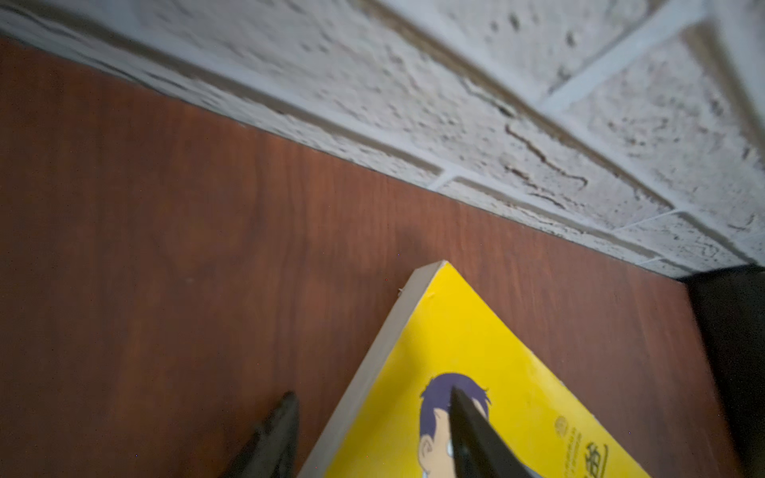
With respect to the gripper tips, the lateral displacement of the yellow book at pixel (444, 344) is 3 cm right.
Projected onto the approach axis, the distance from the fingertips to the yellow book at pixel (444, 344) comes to 2 cm.
